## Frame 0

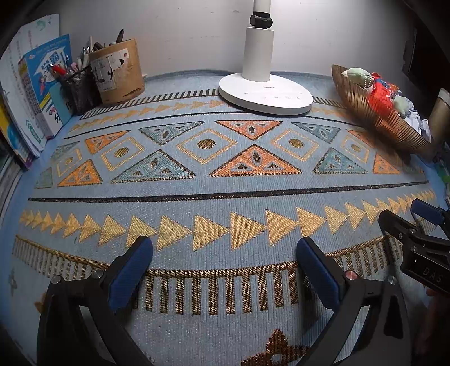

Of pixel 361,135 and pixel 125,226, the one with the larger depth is pixel 361,135.
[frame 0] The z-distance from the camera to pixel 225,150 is 17 centimetres.
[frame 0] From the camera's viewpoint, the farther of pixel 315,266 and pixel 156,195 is pixel 156,195.
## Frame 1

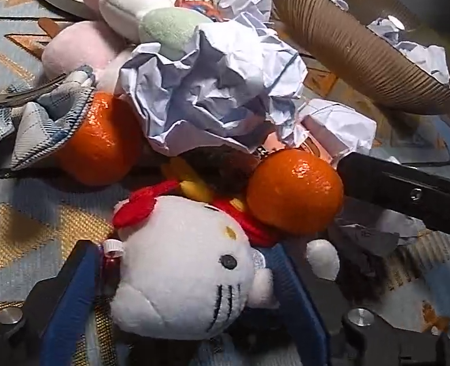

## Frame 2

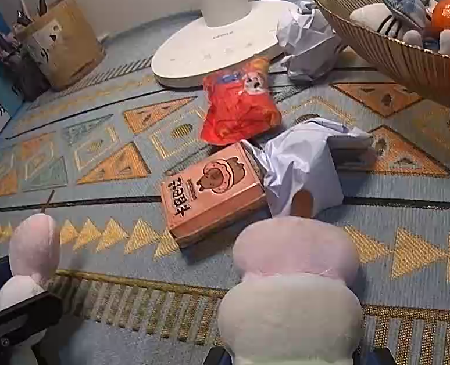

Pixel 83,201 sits 28 centimetres from the camera.
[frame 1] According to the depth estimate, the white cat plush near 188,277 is 10 centimetres from the camera.
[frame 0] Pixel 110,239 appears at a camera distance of 11 centimetres.
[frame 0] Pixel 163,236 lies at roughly 12 centimetres from the camera.
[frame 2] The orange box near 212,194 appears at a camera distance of 19 centimetres.
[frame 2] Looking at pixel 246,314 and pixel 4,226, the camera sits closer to pixel 246,314.
